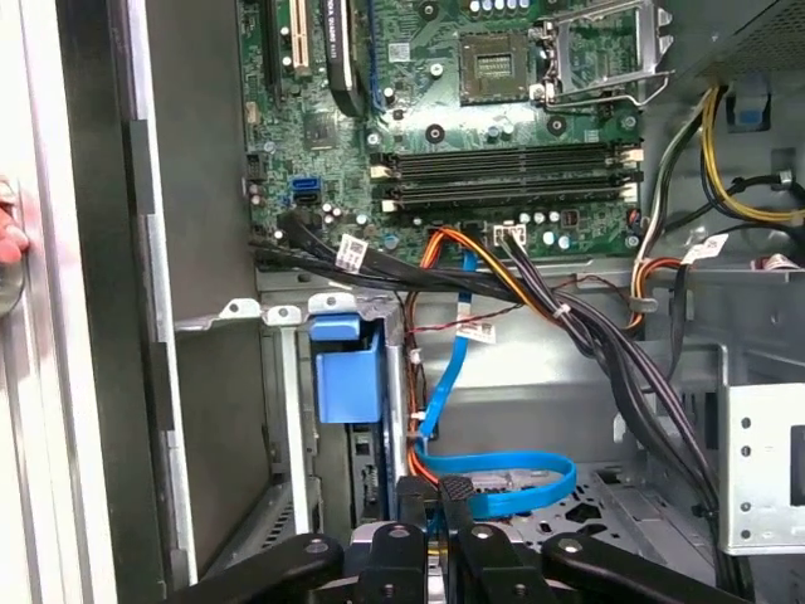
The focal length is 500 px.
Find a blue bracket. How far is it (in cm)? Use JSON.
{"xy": [350, 390], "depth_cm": 18.2}
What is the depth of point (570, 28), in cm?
30.1
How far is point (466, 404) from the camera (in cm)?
34.1
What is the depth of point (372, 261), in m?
0.25
